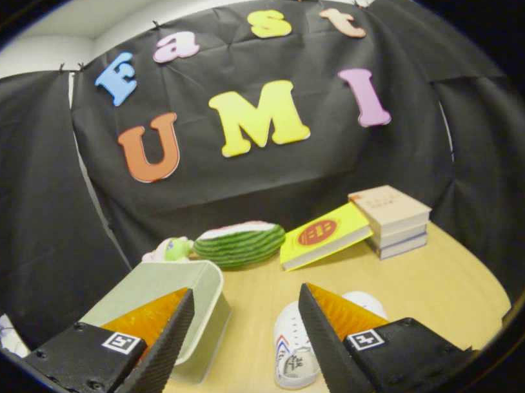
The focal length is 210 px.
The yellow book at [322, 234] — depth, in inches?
Somewhere near 22.4 in.
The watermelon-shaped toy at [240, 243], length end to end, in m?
Maybe 0.287 m.
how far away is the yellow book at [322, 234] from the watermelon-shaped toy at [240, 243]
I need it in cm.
Roughly 24.3 cm in a straight line.
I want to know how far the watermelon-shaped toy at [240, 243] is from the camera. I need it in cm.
Approximately 59.6 cm.
